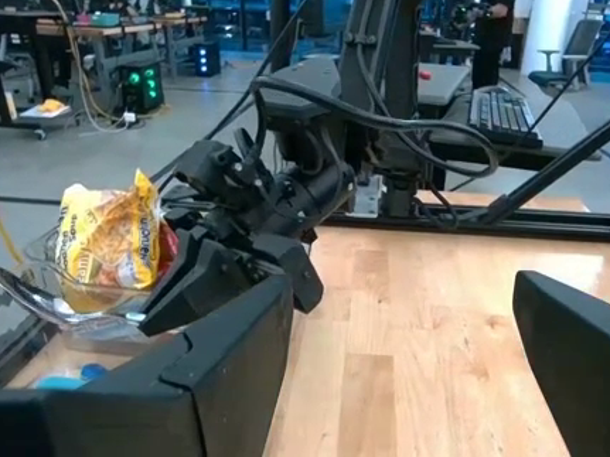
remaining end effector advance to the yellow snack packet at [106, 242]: 29 centimetres
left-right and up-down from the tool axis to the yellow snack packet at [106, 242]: 25 centimetres to the left; 12 centimetres down
